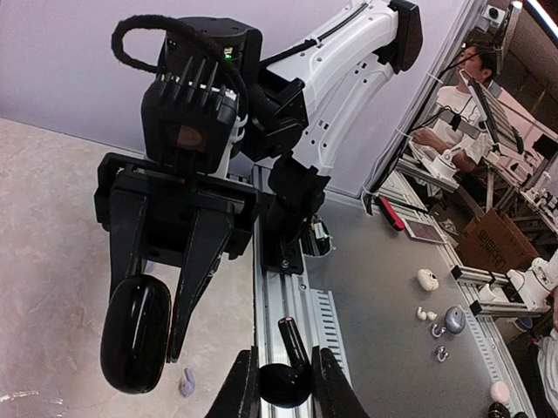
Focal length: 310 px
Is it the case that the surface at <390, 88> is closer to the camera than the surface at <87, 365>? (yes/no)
no
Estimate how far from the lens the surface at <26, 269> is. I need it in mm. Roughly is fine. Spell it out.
two hundred ninety-five millimetres
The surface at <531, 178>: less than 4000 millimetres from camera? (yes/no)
yes
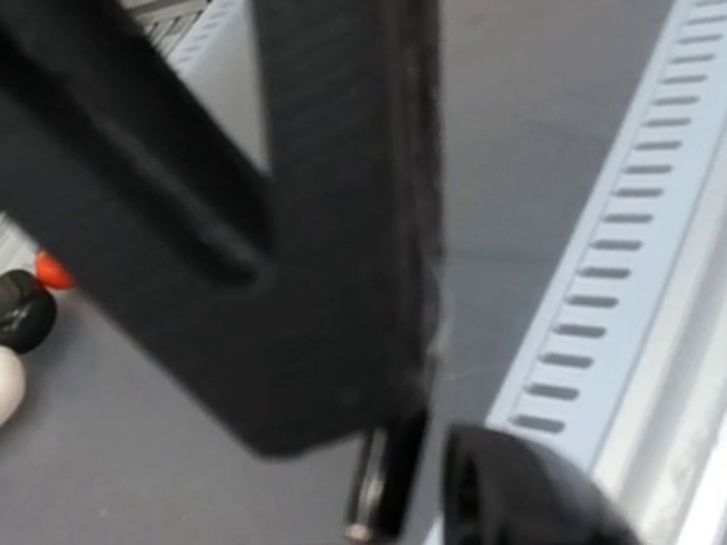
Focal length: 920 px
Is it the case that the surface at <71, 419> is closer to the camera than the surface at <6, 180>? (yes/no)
no
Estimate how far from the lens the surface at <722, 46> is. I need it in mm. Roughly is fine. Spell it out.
three hundred seventeen millimetres
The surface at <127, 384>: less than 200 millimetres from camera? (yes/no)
no
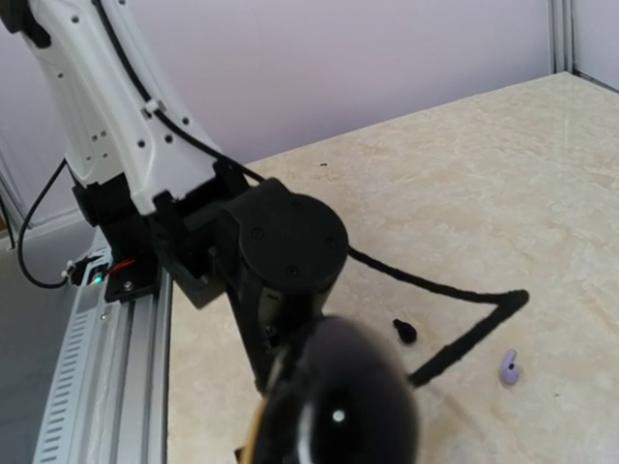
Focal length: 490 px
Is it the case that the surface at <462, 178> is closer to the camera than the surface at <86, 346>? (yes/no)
no
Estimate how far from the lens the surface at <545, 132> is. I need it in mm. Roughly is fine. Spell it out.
six hundred thirty-seven millimetres
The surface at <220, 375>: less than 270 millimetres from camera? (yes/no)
no
